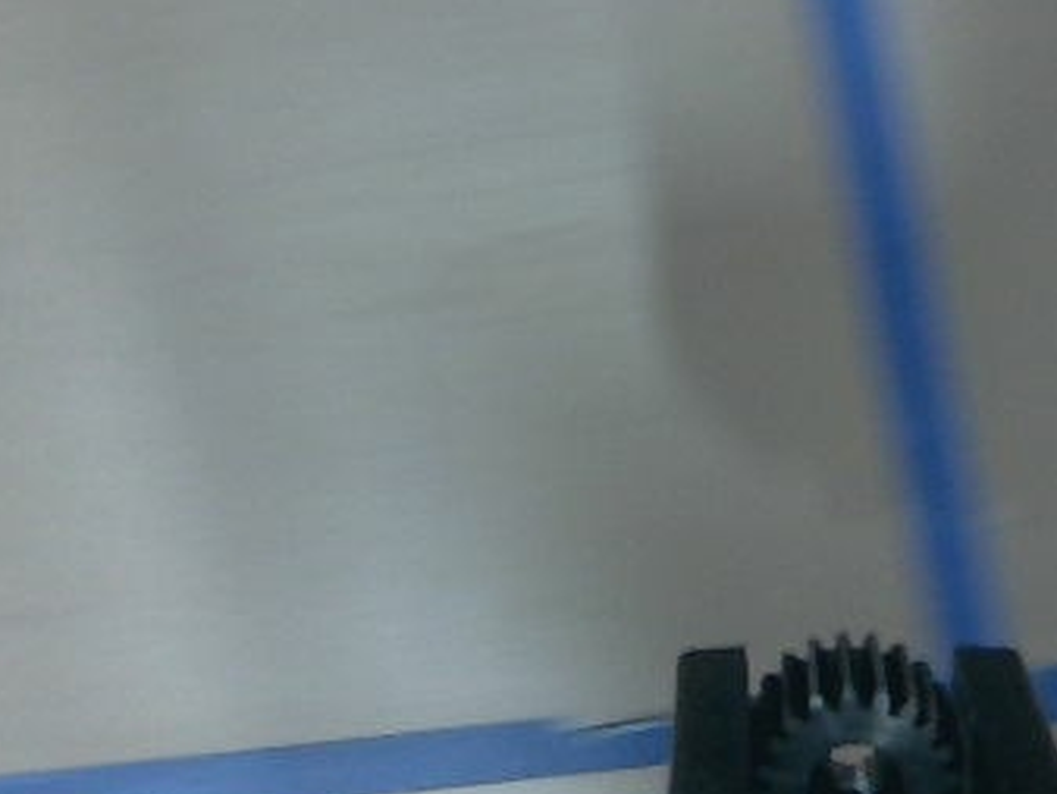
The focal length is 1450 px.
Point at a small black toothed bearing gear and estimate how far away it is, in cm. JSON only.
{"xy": [857, 764], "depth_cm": 14.5}
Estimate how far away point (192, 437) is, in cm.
21.5
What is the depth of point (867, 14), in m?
0.198
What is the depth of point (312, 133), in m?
0.205
